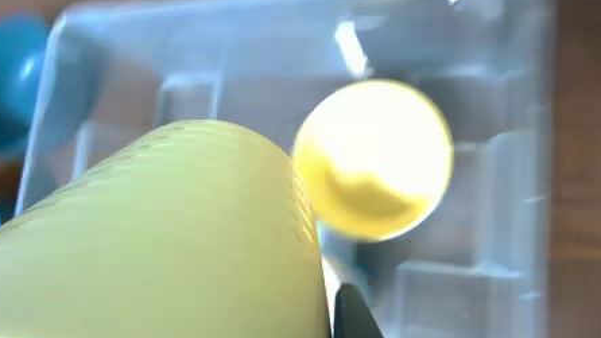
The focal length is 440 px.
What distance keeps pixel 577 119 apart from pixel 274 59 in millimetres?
264

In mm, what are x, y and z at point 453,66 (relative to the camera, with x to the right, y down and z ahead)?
(134, -90, 375)

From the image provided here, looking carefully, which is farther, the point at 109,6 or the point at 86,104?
the point at 109,6

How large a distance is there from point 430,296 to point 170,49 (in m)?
0.323

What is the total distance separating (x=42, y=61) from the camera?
0.556 meters

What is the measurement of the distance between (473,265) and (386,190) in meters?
0.094

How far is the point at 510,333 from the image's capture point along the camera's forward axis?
0.338 meters

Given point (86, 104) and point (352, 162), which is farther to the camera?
point (86, 104)

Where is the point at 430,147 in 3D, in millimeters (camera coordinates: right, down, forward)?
(97, -16, 322)

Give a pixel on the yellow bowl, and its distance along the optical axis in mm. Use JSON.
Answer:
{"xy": [375, 162], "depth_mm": 370}

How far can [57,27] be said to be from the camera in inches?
14.76

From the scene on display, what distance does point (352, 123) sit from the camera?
1.191ft

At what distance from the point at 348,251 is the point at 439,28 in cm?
20.2

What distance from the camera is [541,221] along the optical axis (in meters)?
0.340

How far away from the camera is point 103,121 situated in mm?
421

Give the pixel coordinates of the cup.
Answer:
[136,271]

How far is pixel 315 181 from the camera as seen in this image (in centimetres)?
35.9

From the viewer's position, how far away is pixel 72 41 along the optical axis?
1.255 ft

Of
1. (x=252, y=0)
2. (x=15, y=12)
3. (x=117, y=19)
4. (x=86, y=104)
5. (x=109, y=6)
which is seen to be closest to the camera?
(x=252, y=0)
